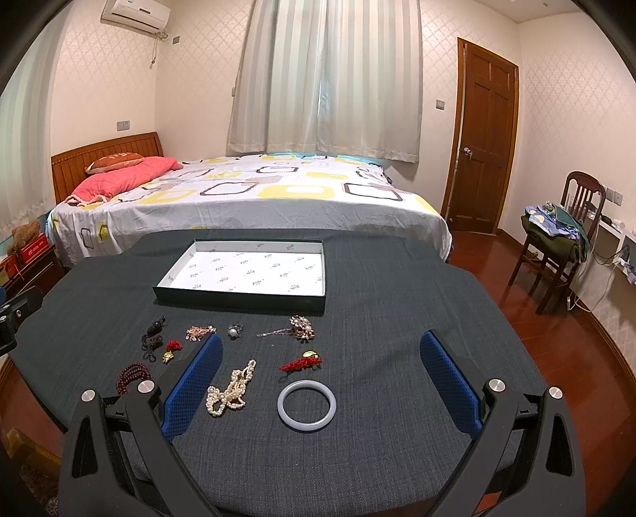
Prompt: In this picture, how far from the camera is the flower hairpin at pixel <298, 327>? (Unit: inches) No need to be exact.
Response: about 14 in

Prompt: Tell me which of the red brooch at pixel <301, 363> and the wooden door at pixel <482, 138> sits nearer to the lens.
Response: the red brooch

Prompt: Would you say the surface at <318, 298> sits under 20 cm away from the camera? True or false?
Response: false

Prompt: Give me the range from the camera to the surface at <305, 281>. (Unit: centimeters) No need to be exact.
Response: about 48 cm

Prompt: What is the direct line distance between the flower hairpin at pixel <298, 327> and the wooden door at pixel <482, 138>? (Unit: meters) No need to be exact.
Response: about 2.48 m

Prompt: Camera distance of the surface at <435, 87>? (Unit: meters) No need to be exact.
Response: about 1.55 m

